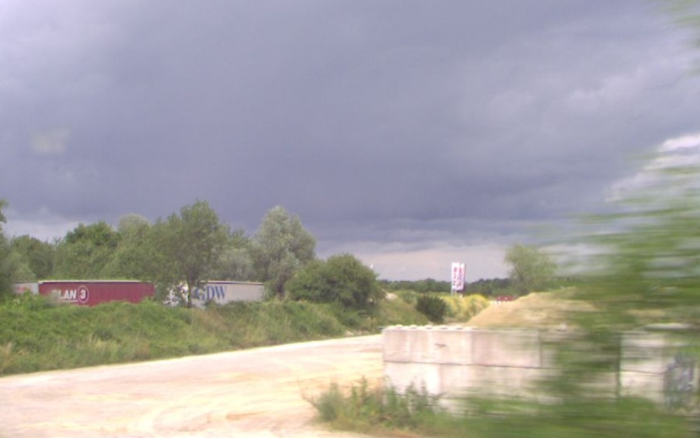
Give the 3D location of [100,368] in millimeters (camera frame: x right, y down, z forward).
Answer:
(-12958, 7404, 41308)

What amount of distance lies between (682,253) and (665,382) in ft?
1.66

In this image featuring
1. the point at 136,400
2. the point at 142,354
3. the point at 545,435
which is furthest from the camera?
the point at 142,354

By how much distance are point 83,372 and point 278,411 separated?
17.6m

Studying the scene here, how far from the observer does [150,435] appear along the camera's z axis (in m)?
19.7

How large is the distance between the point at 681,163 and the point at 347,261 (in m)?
77.7

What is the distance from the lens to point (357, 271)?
264 feet

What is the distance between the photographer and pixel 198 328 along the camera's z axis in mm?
55734

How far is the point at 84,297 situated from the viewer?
59.2 m

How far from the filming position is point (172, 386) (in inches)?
1247

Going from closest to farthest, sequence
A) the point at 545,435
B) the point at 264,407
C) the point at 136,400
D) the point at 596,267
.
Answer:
the point at 596,267 < the point at 545,435 < the point at 264,407 < the point at 136,400

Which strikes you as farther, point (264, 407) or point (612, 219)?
point (264, 407)

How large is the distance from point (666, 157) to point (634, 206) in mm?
159

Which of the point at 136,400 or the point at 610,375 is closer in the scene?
the point at 610,375

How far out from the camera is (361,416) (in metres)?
20.8

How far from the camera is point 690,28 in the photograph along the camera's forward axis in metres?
2.70

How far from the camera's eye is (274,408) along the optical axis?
24911 millimetres

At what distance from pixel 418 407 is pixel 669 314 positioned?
18.3m

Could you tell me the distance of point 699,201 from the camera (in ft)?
7.18

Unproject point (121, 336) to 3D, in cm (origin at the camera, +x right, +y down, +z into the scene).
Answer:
(-1366, 671, 4783)

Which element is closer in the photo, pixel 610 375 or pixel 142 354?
pixel 610 375

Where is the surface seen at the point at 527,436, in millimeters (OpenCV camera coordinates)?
(3823, 4595, 18303)

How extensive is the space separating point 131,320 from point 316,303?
30.1 metres
